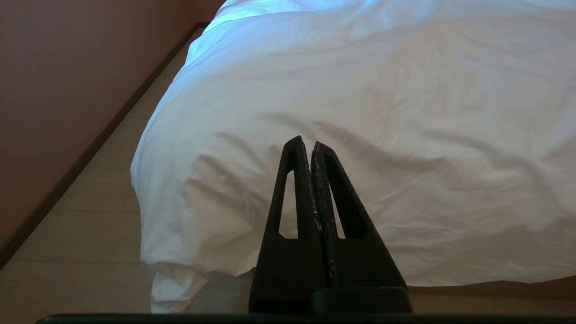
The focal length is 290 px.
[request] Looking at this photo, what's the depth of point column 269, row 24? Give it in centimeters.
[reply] Approximately 55.5cm
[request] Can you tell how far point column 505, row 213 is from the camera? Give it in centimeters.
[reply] Approximately 36.3cm
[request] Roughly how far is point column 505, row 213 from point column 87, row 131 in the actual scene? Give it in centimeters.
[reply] Approximately 144.6cm
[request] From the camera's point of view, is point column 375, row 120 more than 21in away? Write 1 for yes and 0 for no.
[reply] 0
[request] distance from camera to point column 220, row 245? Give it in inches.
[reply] Approximately 16.4in
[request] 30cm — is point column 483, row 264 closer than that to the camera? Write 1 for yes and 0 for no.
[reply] 0
